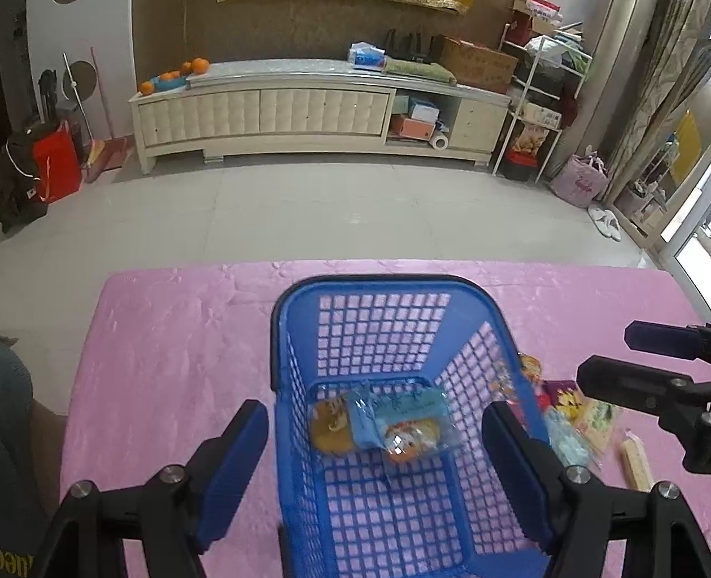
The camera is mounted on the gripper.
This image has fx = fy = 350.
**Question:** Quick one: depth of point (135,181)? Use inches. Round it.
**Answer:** 50 inches

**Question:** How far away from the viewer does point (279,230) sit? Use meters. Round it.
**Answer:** 1.13 meters

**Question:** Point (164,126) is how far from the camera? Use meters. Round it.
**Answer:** 1.18 meters

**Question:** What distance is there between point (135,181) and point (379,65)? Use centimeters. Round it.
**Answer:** 116 centimeters

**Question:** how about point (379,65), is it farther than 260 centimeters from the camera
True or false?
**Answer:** false

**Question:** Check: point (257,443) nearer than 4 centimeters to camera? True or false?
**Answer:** false

